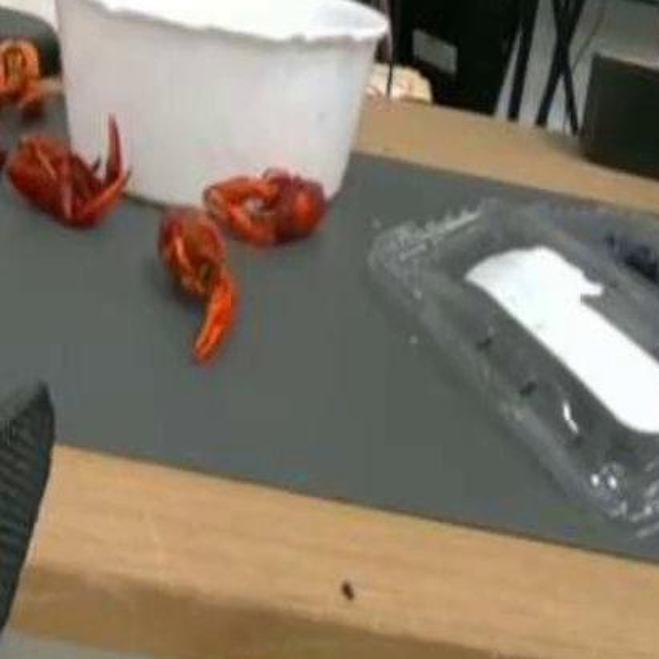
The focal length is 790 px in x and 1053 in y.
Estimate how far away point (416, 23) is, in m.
2.57
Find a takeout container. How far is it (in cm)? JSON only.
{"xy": [225, 69], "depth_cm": 42.9}
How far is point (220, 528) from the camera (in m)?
0.26
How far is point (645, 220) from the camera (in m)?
0.50
